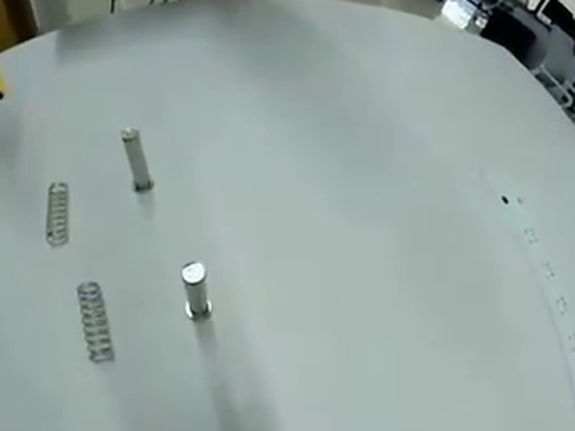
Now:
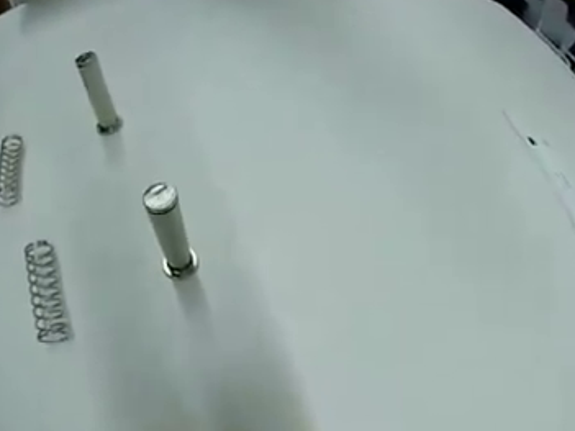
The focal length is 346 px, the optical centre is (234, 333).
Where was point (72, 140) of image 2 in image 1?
[112, 193]
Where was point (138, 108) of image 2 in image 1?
[166, 162]
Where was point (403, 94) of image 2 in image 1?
[394, 161]
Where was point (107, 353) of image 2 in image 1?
[140, 375]
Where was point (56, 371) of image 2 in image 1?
[99, 386]
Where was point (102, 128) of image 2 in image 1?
[137, 187]
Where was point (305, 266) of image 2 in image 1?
[294, 318]
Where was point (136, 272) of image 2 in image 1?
[166, 315]
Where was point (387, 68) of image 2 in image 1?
[384, 134]
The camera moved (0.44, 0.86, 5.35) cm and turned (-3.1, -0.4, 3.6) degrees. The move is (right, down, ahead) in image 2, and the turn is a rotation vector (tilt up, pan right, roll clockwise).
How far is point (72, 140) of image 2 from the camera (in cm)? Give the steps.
In image 1: (112, 193)
Lens distortion: too large to triangulate
Depth by eye ≈ 17.9 cm
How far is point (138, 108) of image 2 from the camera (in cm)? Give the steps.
In image 1: (166, 162)
Lens distortion: too large to triangulate
Depth by eye ≈ 18.5 cm
